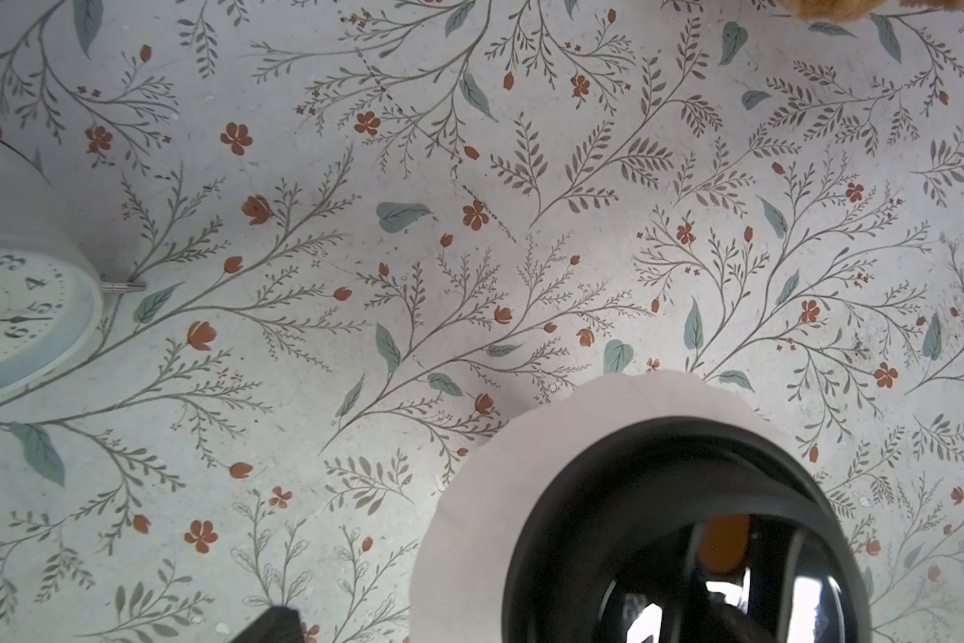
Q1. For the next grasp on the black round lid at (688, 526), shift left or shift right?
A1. Right, no doubt.

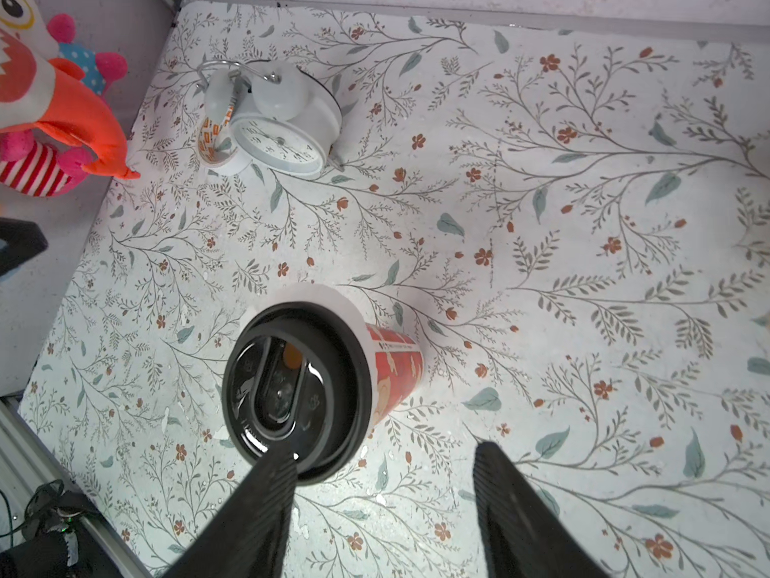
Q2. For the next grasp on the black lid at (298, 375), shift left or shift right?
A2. Left, no doubt.

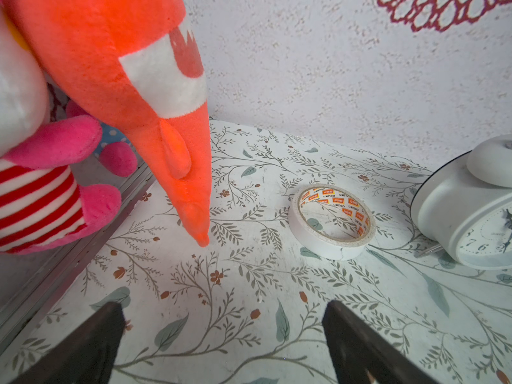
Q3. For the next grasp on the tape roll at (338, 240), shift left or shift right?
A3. Right, no doubt.

